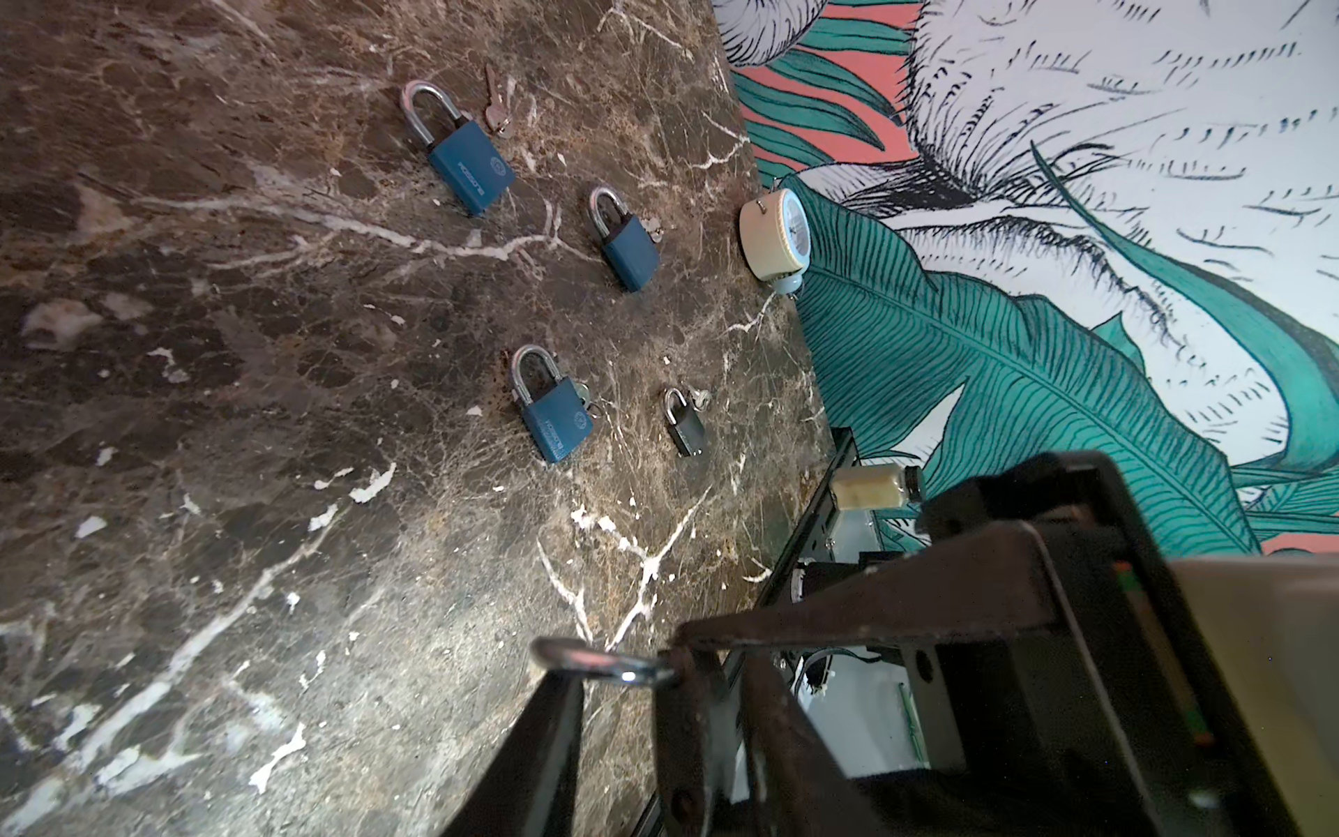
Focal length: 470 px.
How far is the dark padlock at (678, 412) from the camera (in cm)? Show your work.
Actual size ≈ 5.6 cm
Endpoints: (668, 389), (698, 454)
Size in pixels = √((698 - 668)² + (454 - 389)²) = 72 px
Distance = focal length · actual size / size in pixels = 470 · 5.6 / 72 = 36.6 cm
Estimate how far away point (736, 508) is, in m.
0.437
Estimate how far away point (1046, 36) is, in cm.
47.9
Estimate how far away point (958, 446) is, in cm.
65.3
